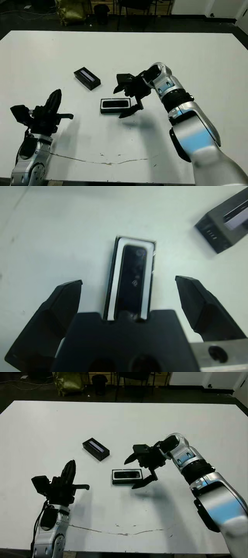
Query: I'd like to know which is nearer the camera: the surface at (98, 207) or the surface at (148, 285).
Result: The surface at (148, 285)
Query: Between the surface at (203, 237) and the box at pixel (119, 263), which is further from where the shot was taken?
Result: The surface at (203, 237)
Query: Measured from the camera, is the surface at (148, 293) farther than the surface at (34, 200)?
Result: No
